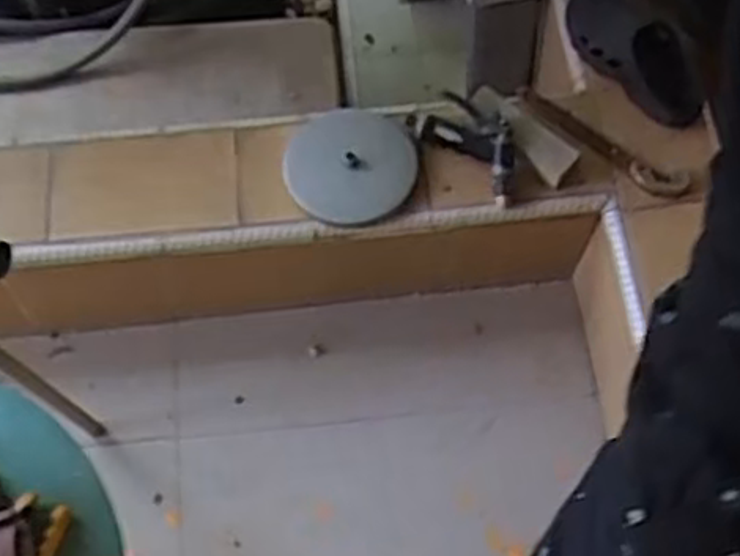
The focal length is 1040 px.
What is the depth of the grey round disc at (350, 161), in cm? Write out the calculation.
Endpoints: (282, 168), (420, 168)
True size ≈ 18.5 cm
Apparent size = 420 − 282 = 138 px
Distance = focal length × true size / apparent size = 1040 × 18.5 / 138 = 139.4 cm
